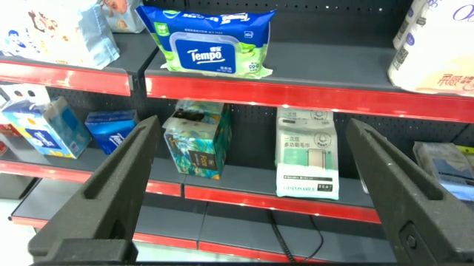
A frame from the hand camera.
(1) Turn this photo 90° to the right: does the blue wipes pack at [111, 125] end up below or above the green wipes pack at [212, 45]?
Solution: Above
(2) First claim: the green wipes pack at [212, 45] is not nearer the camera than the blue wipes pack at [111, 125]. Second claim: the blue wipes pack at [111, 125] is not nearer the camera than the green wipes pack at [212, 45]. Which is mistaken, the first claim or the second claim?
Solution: The first claim
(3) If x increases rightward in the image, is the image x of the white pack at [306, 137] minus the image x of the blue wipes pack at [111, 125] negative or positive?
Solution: Positive
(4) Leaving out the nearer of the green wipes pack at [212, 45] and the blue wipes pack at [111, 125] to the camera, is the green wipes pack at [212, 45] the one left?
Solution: No
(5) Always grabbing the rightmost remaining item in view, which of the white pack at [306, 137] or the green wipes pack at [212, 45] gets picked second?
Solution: The green wipes pack
